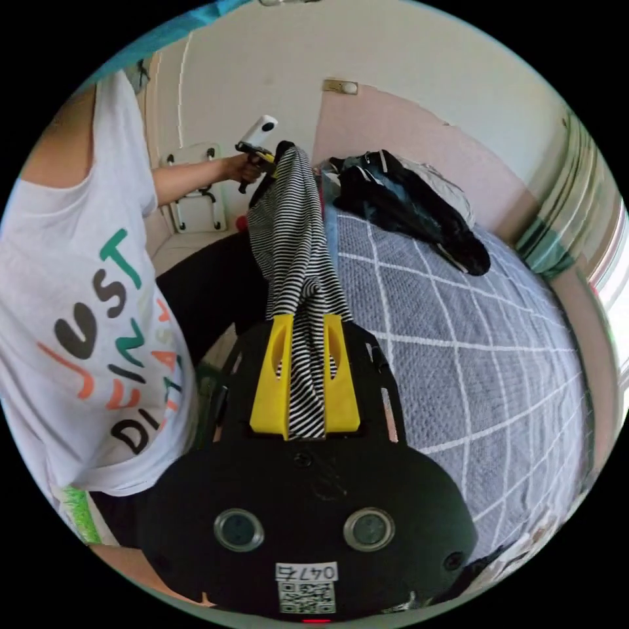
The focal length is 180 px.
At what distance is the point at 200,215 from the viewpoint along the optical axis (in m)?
0.957

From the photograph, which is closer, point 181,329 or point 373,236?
point 181,329

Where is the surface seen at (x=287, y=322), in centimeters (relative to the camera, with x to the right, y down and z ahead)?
(-1.7, 0.2, 10.6)

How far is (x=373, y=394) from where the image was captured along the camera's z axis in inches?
2.74

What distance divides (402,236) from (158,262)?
135.2 centimetres

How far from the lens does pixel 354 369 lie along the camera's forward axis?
8.0 centimetres

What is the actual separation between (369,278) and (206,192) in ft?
3.758

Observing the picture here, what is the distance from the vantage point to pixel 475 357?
0.264 metres

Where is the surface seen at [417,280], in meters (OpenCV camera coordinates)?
(0.207, -0.079, 0.338)

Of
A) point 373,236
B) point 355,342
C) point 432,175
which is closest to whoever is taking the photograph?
point 355,342

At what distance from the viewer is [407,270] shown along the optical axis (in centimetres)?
34.8

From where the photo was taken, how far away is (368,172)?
0.387 metres

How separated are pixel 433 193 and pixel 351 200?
0.280 m

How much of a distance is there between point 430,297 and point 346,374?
32.8 cm

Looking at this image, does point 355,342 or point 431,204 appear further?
point 431,204

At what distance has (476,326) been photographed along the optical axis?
0.998ft

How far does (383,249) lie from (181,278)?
1.330 ft

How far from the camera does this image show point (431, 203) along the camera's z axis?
0.428 m

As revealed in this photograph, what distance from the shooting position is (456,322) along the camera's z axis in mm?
299

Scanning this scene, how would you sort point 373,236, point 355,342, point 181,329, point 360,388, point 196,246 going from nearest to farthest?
1. point 360,388
2. point 355,342
3. point 181,329
4. point 373,236
5. point 196,246

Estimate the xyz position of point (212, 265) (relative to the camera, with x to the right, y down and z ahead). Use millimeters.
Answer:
(-186, -95, 290)

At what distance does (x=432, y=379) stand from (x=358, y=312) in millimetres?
153

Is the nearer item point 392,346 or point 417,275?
point 392,346
